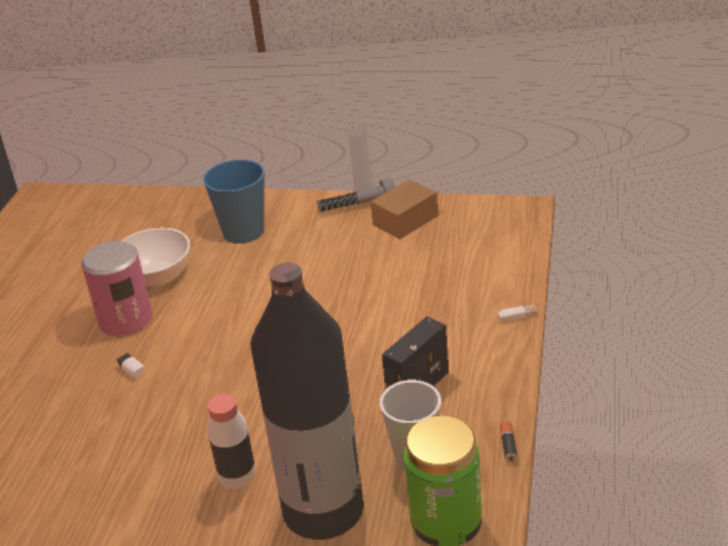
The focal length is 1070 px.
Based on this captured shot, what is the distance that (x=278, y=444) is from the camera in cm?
106.2

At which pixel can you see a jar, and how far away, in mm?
[443, 481], 1043 mm

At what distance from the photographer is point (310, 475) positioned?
3.517 feet

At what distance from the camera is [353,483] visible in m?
1.11

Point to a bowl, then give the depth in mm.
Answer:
[161,253], 1557 mm

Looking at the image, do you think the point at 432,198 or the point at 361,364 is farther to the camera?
the point at 432,198

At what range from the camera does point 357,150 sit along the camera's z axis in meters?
2.94

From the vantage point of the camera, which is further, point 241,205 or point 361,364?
point 241,205

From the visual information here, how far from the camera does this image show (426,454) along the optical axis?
3.434 ft

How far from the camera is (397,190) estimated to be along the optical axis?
1.58m

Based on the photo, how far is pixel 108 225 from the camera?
5.426 feet

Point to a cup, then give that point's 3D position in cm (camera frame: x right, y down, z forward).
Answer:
(407, 407), at (4.8, 14.9, 120.0)

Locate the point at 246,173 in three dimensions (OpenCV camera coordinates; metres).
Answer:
(-0.176, -0.148, 1.588)

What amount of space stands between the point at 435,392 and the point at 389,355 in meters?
0.09

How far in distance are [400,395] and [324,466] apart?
0.15m

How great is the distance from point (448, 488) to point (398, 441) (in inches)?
4.91

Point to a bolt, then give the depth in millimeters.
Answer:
(355, 196), 1612 millimeters

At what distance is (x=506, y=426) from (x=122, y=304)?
522 millimetres

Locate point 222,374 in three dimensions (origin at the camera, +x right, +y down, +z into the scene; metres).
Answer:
(-0.177, 0.126, 1.350)

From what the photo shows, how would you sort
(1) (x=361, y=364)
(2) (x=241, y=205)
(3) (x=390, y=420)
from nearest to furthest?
1. (3) (x=390, y=420)
2. (1) (x=361, y=364)
3. (2) (x=241, y=205)

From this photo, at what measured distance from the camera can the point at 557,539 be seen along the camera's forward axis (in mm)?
2187
